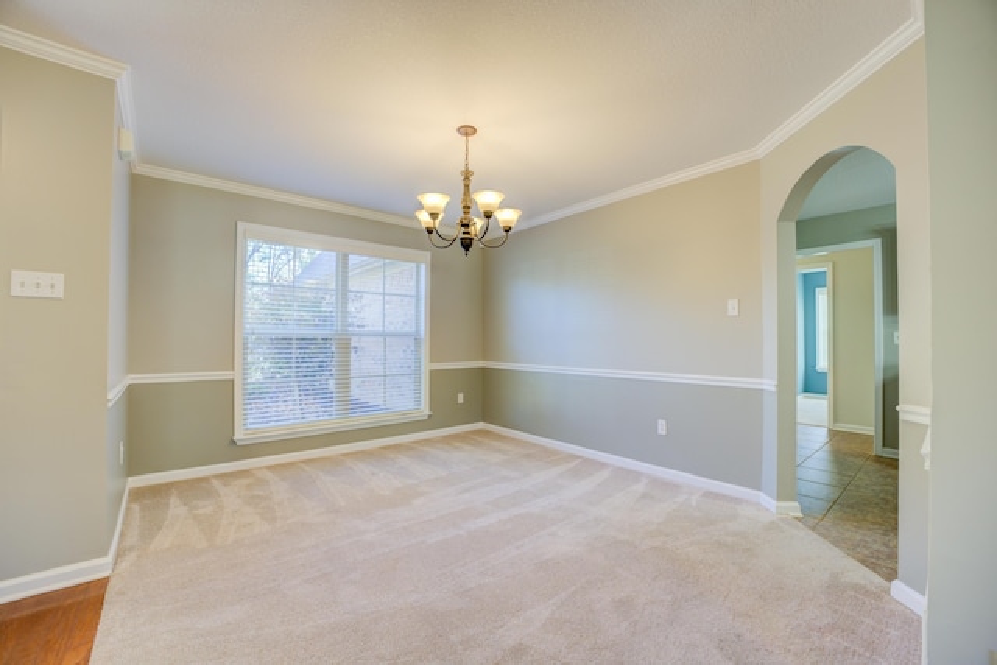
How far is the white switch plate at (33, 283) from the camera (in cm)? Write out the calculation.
Edges: (10, 283), (64, 286)
True size ≈ 24.5 cm
Size in pixels = √((64 - 10)² + (286 - 283)²) = 54 px
Focal length ≈ 420 px
Distance from the camera = focal length × true size / size in pixels = 420 × 24.5 / 54 = 190.6 cm
